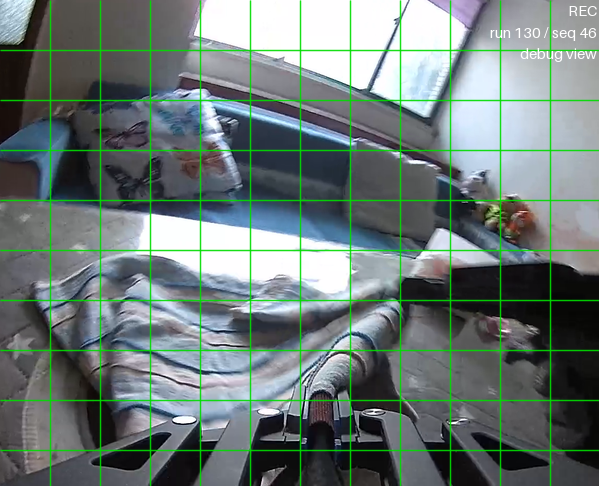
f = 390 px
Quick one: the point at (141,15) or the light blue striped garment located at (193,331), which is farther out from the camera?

point at (141,15)

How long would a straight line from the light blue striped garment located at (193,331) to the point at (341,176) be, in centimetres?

184

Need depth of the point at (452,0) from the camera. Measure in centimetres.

257

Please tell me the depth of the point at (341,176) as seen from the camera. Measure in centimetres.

207

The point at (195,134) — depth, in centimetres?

150

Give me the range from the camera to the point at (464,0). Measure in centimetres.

258

